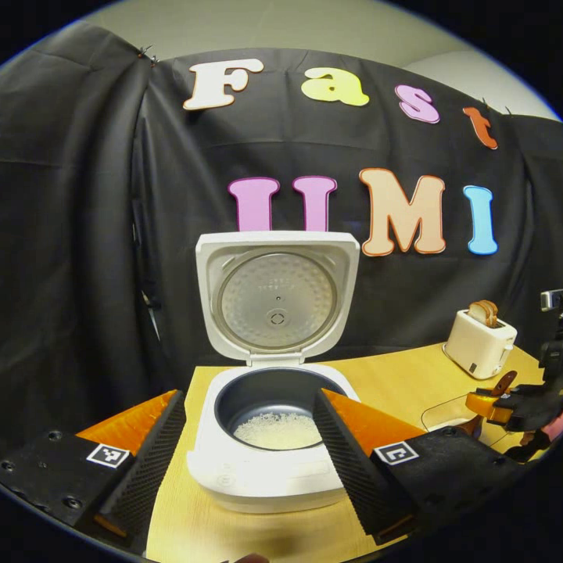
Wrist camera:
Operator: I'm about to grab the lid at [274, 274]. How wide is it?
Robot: about 221 mm
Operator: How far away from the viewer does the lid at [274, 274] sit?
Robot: about 340 mm
